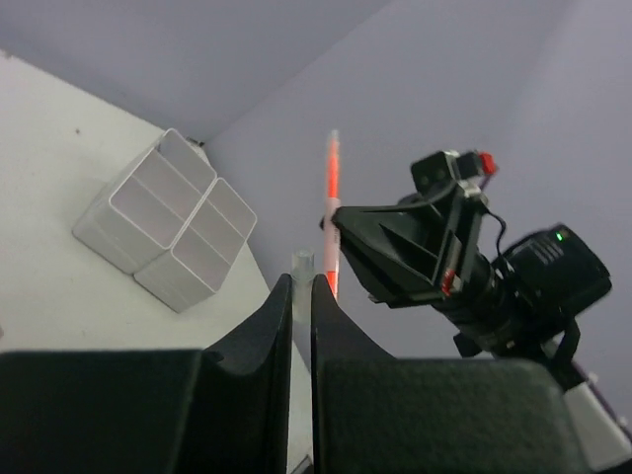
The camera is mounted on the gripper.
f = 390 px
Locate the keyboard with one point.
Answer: not found
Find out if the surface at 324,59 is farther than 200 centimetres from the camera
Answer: no
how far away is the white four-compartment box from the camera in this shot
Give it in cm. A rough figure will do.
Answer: 52
